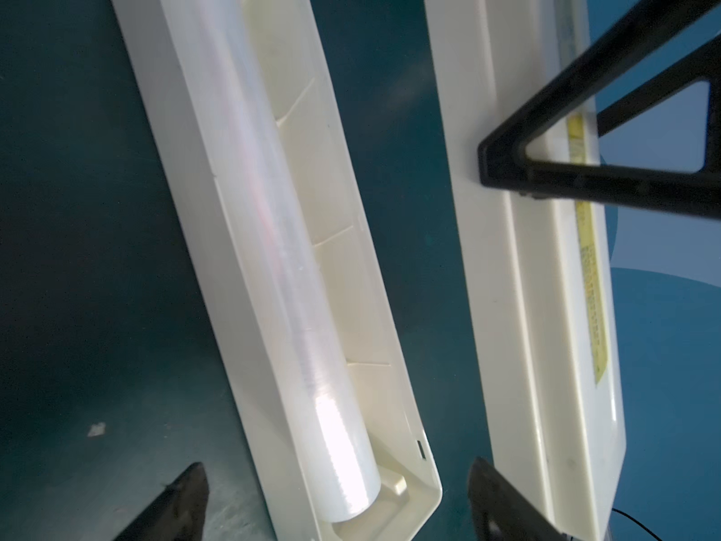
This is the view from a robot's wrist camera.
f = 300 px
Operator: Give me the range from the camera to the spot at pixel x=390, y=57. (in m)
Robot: The depth of the spot at pixel x=390, y=57 is 0.340 meters.
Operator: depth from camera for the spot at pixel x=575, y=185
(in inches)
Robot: The estimated depth of the spot at pixel x=575, y=185 from the camera is 3.7 inches.
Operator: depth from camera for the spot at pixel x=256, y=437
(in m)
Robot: The range from the camera to the spot at pixel x=256, y=437 is 0.163 meters.
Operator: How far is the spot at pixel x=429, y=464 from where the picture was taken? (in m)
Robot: The distance from the camera to the spot at pixel x=429, y=464 is 0.193 meters.
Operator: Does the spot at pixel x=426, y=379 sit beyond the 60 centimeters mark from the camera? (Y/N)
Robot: N
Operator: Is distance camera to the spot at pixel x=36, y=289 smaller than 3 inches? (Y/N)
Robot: N
